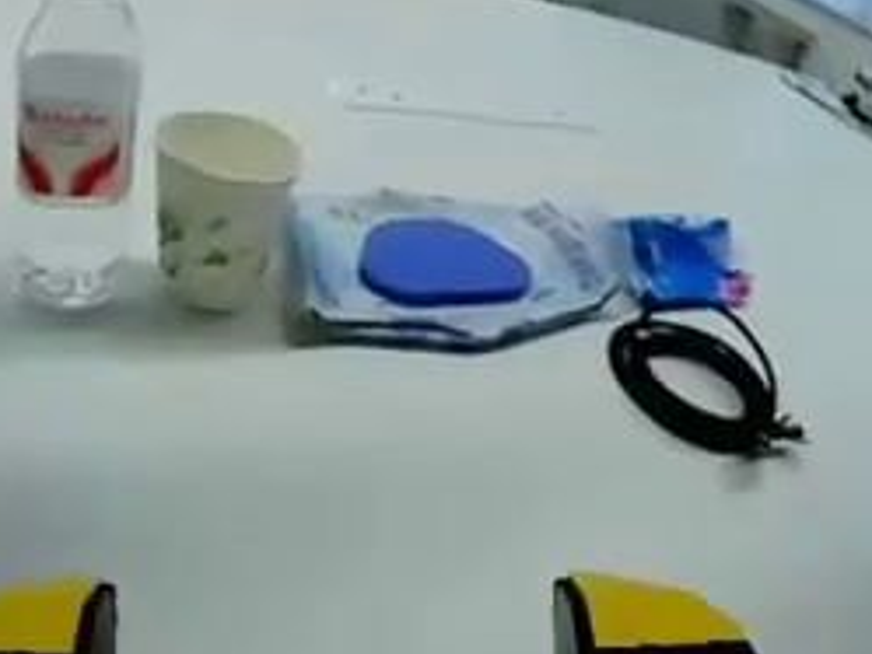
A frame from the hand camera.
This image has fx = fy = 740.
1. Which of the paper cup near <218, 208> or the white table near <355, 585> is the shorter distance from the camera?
The white table
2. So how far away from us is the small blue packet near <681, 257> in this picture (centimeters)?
49.8 centimeters
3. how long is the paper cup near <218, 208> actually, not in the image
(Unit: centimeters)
9.9 centimeters
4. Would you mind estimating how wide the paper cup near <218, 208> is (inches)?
2.3 inches
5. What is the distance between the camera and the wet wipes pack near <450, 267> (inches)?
16.4 inches
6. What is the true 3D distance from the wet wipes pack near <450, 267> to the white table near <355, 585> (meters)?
0.211 meters
